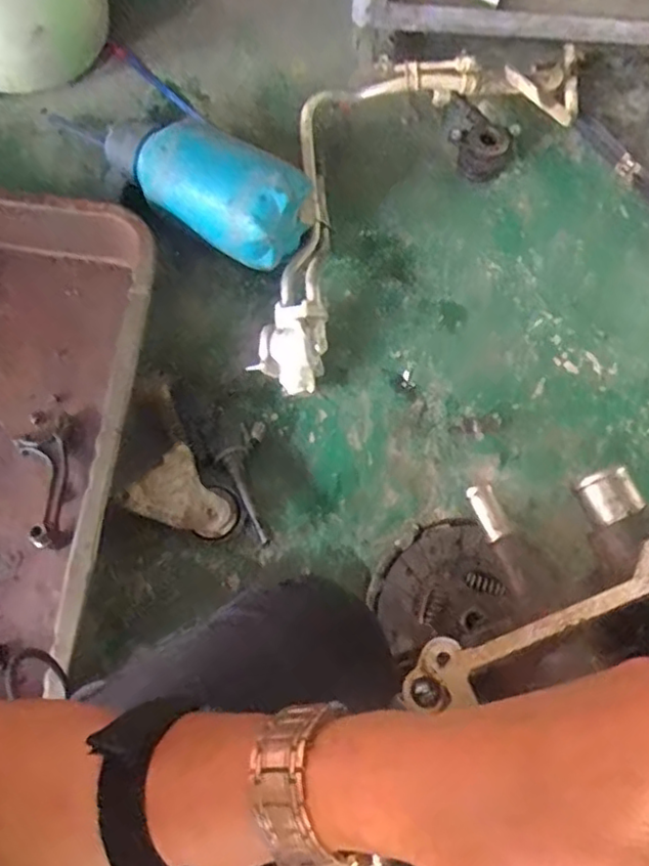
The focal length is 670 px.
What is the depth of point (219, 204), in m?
0.81
